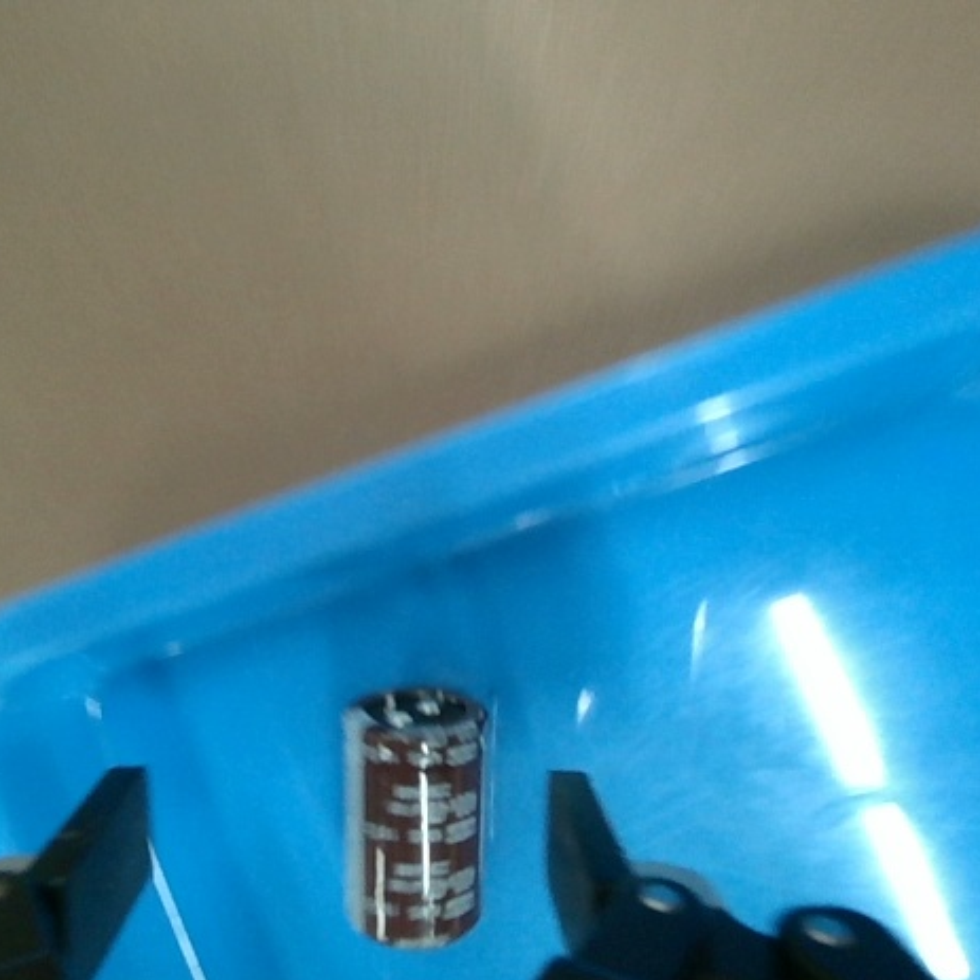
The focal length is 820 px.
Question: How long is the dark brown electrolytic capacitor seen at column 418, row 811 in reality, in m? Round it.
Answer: Looks like 0.05 meters.

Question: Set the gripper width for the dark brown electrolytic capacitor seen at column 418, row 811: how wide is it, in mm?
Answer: I'd say 28 millimeters.

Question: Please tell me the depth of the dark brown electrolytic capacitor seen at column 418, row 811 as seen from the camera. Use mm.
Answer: Somewhere near 161 millimeters.

